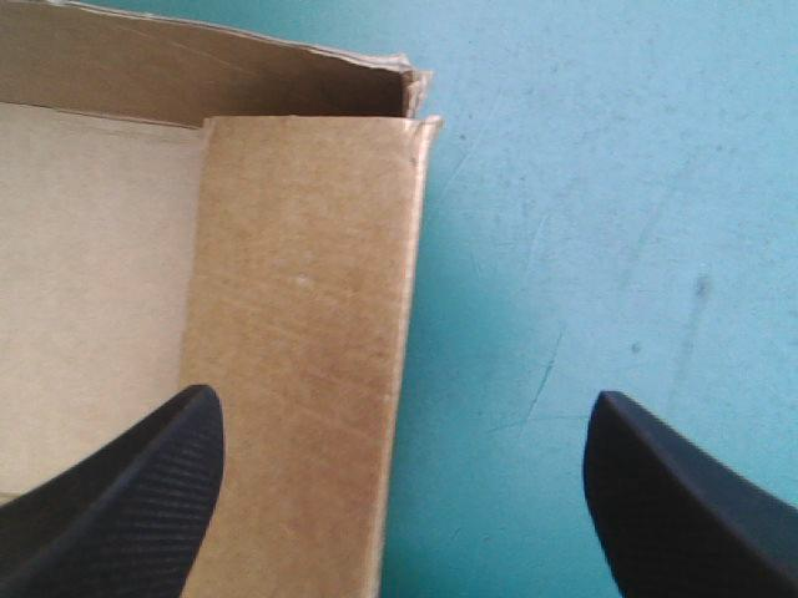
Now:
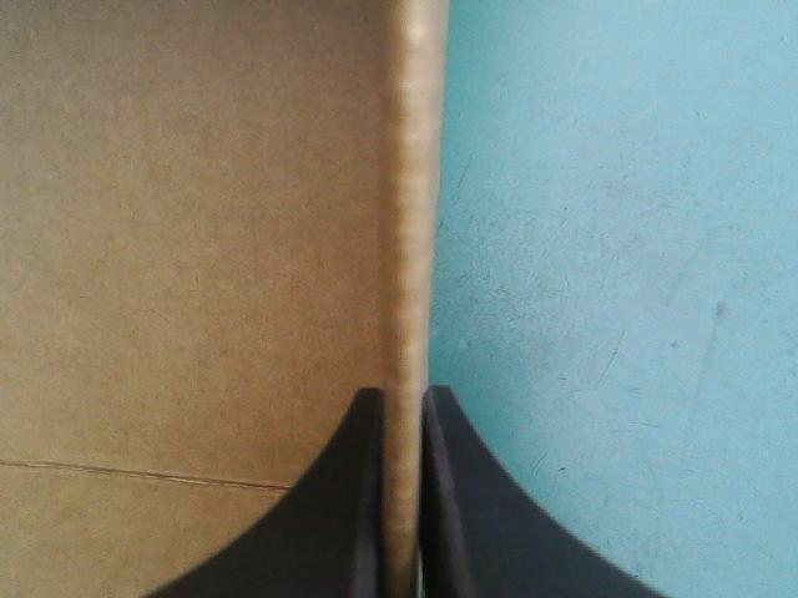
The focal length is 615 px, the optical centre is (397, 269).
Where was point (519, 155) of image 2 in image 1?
[381, 45]
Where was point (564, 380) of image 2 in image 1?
[481, 418]
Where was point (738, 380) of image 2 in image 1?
[726, 390]
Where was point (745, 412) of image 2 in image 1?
[734, 436]
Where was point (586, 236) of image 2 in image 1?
[500, 184]
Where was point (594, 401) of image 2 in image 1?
[525, 443]
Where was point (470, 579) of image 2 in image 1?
on the gripper
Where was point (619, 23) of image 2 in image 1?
out of view
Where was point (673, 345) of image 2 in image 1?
[635, 348]
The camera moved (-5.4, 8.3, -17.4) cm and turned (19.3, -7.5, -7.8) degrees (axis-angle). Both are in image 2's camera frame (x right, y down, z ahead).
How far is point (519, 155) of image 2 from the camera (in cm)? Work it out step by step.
Match in image 1: (381, 45)
Lens distortion: small
Corrected for the turn = (381, 45) rotated by (-19.3, 7.5, 7.8) degrees = (476, 265)
Shift in y = 265 - 155 = 110 px
Pixels from centre = 265 - 269 = -4 px
Depth = (focal length · move down - pixels from centre · move ahead) / shift = (615 · 8.3 - (-4) · (-17.4)) / 110 = (5104.5 - 69.6) / 110 = 5034.9 / 110 = 45.8 cm
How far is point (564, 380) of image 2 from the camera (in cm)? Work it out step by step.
Match in image 1: (481, 418)
Lens distortion: small
Corrected for the turn = (481, 418) rotated by (-19.3, 7.5, 7.8) degrees = (545, 694)
Shift in y = 694 - 380 = 314 px
Pixels from centre = 694 - 269 = 425 px
Depth = (focal length · move down - pixels from centre · move ahead) / shift = (615 · 8.3 - 425 · (-17.4)) / 314 = (5104.5 - (-7395)) / 314 = 12499.5 / 314 = 39.8 cm
